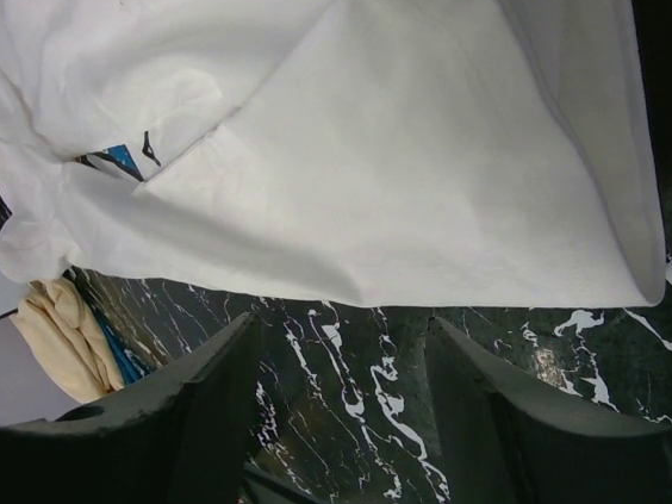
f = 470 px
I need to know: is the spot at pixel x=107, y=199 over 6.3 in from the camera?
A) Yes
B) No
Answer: A
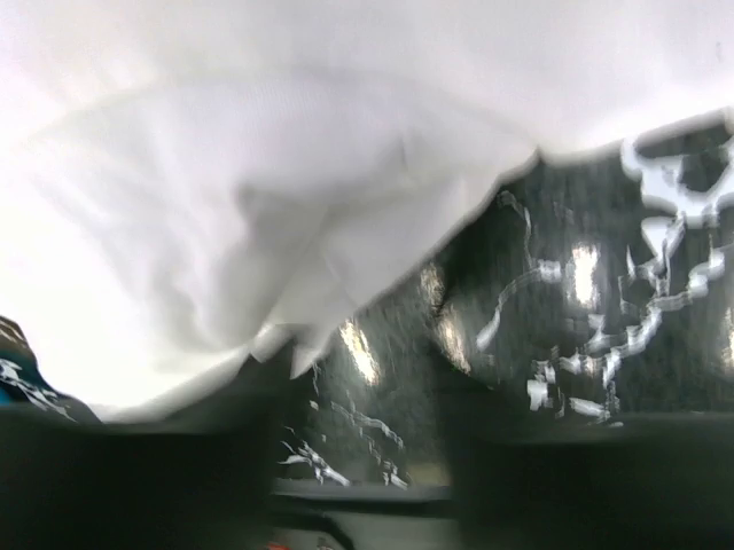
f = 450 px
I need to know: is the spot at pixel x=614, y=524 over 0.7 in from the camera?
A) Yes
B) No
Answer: A
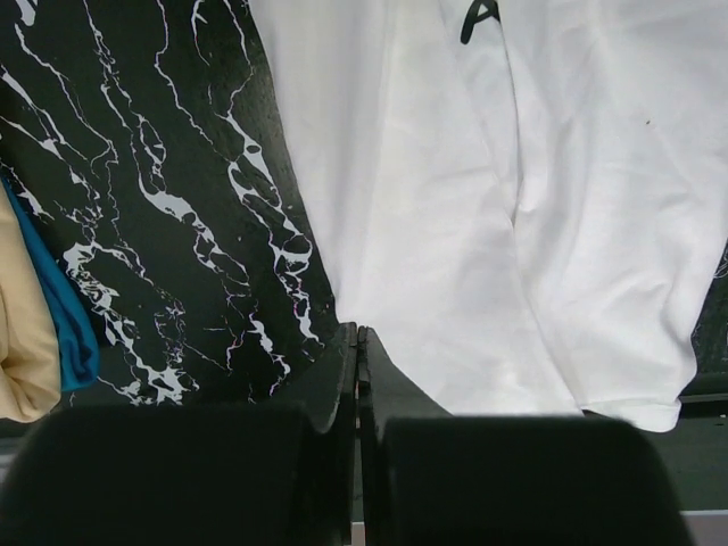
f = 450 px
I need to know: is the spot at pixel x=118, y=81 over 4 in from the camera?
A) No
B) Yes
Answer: B
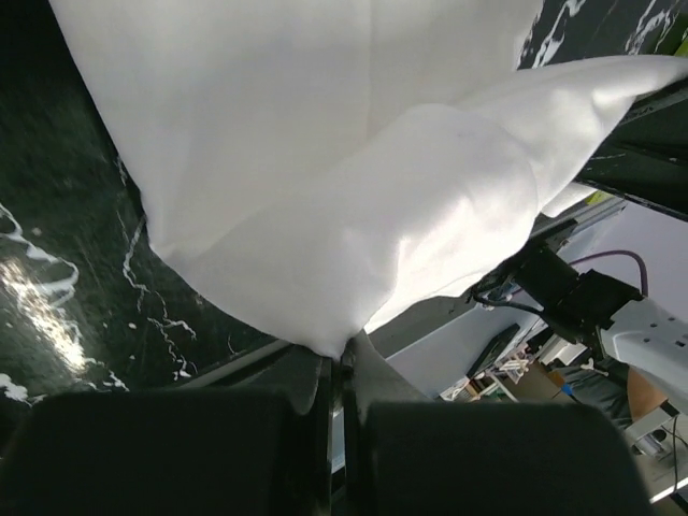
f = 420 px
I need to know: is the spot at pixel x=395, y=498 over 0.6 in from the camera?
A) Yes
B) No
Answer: A
